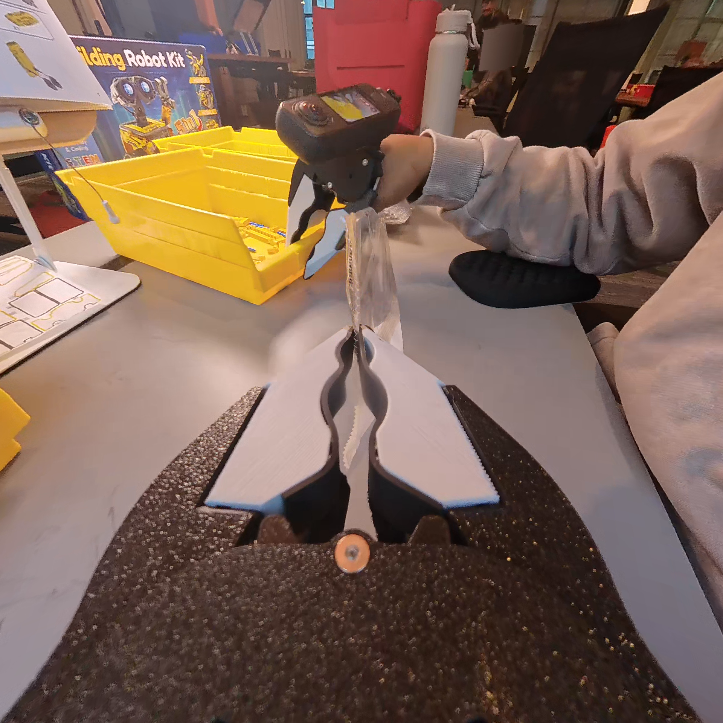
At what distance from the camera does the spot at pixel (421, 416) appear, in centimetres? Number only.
8.6
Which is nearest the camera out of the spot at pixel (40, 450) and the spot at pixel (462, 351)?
spot at pixel (40, 450)
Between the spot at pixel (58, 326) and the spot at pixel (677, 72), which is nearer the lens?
spot at pixel (58, 326)
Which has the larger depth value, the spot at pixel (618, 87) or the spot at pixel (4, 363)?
spot at pixel (618, 87)
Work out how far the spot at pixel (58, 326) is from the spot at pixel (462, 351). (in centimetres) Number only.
40.7
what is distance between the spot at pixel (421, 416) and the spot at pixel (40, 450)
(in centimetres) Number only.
28.1
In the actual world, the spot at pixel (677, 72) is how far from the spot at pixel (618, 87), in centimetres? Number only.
267.1
